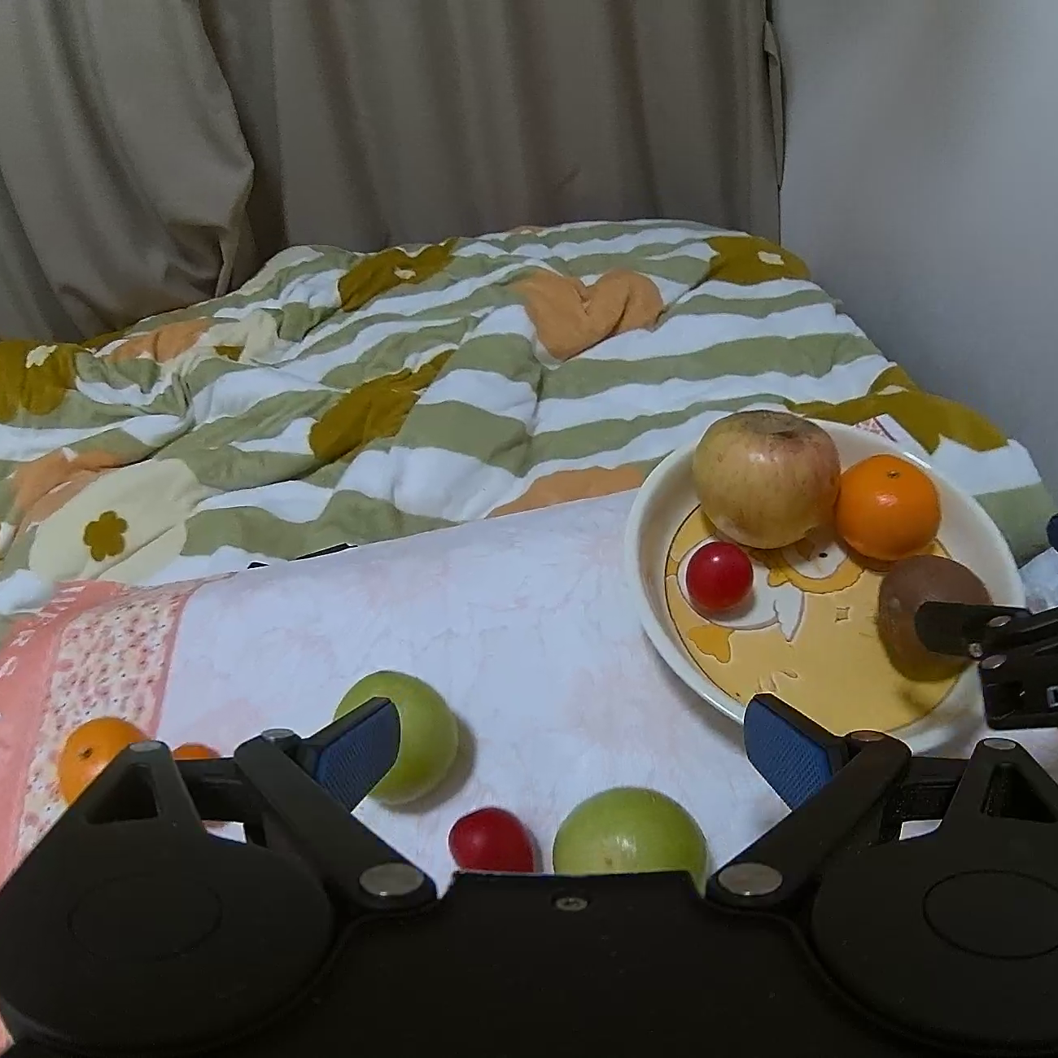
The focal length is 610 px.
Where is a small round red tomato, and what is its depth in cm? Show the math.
Position in the image: (719, 574)
Endpoints: (719, 541), (719, 610)
Size in the image = 610 - 541 = 69 px
Real size ~ 3.1 cm
Depth = focal length * real size / size in the image = 610 * 3.1 / 69 = 27.4 cm
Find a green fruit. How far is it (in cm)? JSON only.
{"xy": [628, 828], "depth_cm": 18.0}
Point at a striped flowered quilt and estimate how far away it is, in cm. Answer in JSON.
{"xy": [352, 398], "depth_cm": 71.0}
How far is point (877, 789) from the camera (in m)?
0.08
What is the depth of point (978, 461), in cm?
46.4
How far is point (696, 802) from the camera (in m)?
0.23
